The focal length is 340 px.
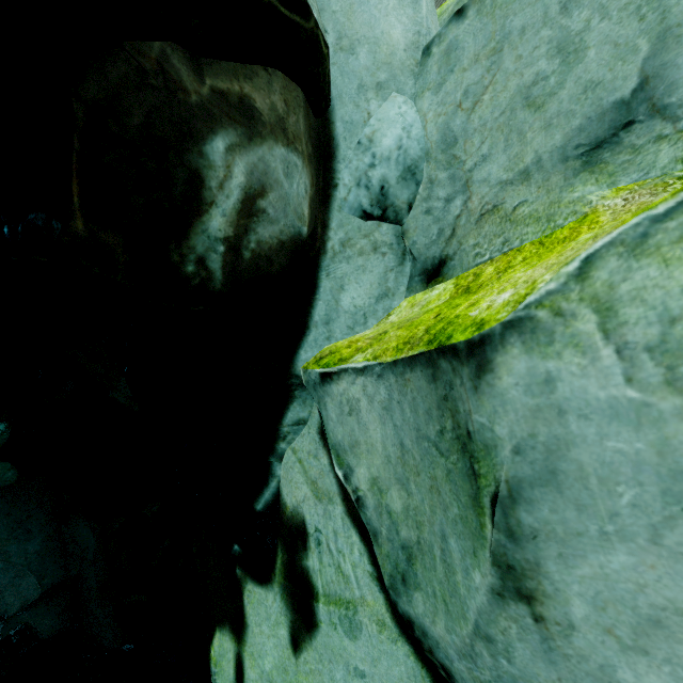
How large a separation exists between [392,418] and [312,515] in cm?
117

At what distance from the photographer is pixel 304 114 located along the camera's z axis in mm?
1350

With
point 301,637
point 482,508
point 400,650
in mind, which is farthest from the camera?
point 301,637

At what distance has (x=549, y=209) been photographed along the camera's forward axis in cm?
116

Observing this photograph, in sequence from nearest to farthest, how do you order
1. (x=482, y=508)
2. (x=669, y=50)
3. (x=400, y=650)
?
(x=482, y=508) < (x=669, y=50) < (x=400, y=650)

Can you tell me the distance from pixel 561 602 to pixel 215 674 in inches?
108

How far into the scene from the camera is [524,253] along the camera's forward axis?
1.13 m

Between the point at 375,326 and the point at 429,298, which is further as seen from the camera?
the point at 375,326

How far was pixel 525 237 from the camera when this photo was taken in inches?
47.6

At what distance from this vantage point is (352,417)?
1.25 meters

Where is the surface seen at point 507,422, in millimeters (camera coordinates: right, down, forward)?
(346, 168, 711)

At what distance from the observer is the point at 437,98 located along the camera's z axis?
4.74ft

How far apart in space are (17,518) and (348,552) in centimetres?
1899

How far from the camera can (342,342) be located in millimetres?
1509

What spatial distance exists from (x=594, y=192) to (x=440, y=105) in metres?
0.74

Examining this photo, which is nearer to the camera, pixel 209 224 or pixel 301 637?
pixel 209 224

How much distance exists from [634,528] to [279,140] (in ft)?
4.56

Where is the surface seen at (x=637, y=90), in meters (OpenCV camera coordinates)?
(0.89, -0.76, 1.03)

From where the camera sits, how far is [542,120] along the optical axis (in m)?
1.21

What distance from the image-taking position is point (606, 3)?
1.07m

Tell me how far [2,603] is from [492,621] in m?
21.0

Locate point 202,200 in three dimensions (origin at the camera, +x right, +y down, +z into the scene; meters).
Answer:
(-0.43, -0.44, 1.06)

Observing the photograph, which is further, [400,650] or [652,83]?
[400,650]
